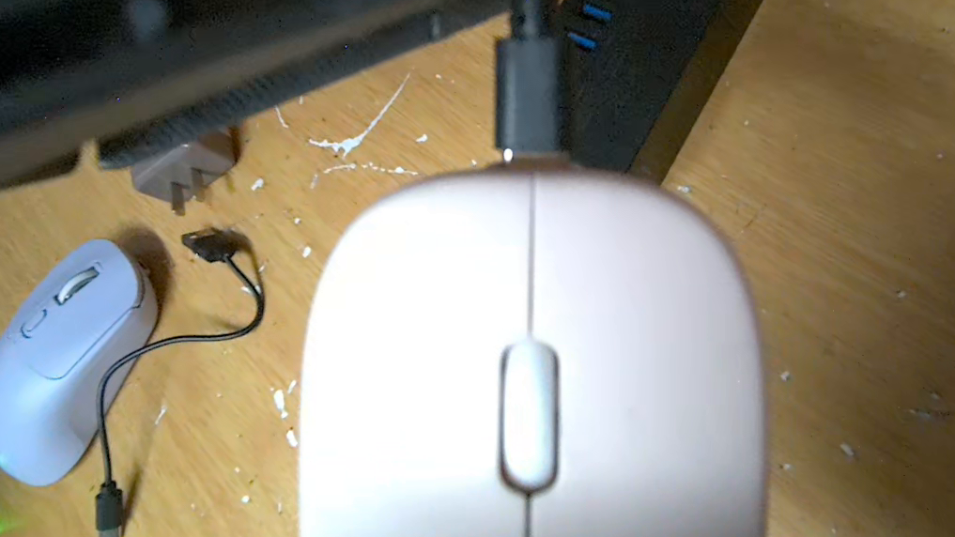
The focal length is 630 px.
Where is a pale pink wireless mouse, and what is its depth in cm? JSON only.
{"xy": [536, 394], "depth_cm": 6.8}
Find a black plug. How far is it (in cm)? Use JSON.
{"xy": [111, 504], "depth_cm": 26.5}
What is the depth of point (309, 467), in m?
0.071
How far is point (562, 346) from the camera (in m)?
0.068
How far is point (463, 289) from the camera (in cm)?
6.9
